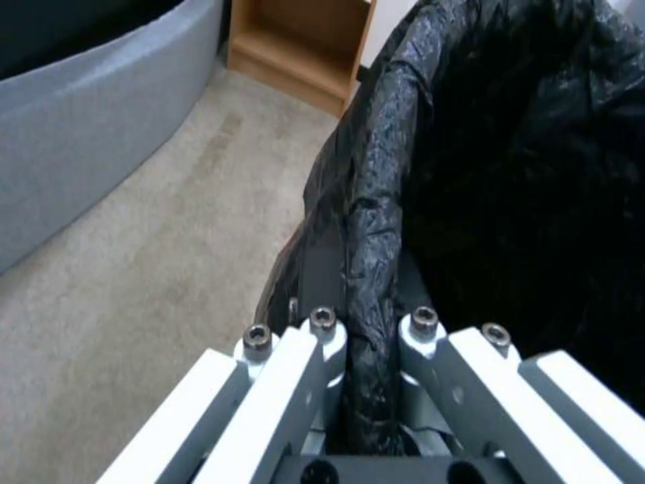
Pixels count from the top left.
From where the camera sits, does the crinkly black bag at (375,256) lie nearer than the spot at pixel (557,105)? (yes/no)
yes

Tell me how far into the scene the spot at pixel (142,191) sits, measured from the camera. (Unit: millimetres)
634

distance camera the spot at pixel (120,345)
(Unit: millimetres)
458

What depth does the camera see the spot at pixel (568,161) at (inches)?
7

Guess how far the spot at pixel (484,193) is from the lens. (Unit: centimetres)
21

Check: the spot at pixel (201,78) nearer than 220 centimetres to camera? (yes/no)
yes

